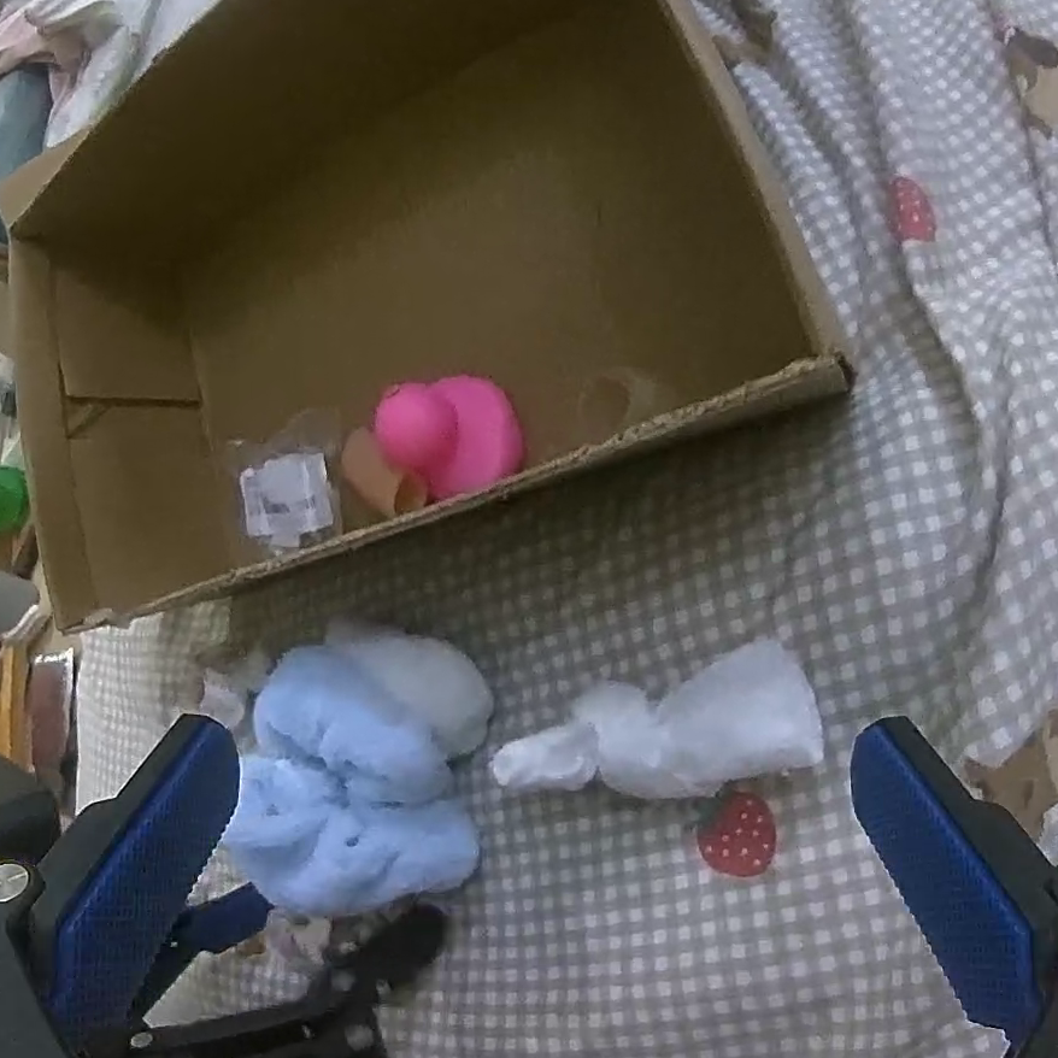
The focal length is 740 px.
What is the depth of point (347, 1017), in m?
0.160
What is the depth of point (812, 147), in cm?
22.4
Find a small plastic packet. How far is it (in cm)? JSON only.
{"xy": [284, 476], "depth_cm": 30.0}
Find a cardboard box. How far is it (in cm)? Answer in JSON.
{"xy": [465, 133], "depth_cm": 26.5}
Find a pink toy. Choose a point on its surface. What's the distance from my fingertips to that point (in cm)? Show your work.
Where the fingertips would meet: at (556, 718), depth: about 12.9 cm
Pink toy: at (451, 433), depth: about 24.4 cm
Ahead = object depth - fingertip depth = 24.4 - 12.9 = 11.5 cm
Right of the fingertips: about -3.4 cm
Down from the fingertips: about -6.3 cm
Straight-line distance = sqrt(ahead^2 + right^2 + down^2) = sqrt(11.5^2 + (-3.4)^2 + (-6.3)^2) = 13.5 cm
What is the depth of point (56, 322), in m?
0.269
